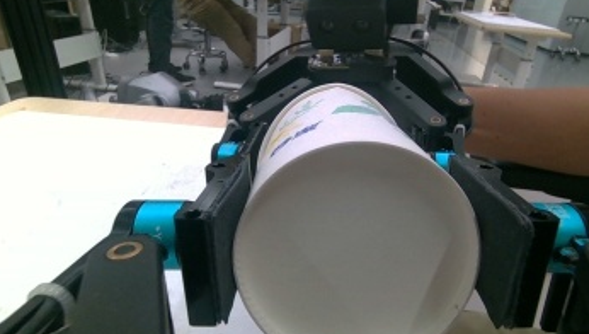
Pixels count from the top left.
### Which would the camera see as farther away: the surface at 125,19 or the surface at 298,181?
My answer is the surface at 125,19.

### Can you estimate how far the surface at 354,224 is from the surface at 308,319? Answer in centimetres.
It comes to 2.5 cm.

### please estimate depth for the surface at 308,319
Answer in centimetres.
It's roughly 8.4 cm from the lens.

### Let me check the distance from the surface at 125,19 to the surface at 298,181. Answer in centimetres.
Roughly 385.7 cm in a straight line.

### What's the distance from my viewpoint to the surface at 354,224? Answer in centimetres.
8.1 cm or so.

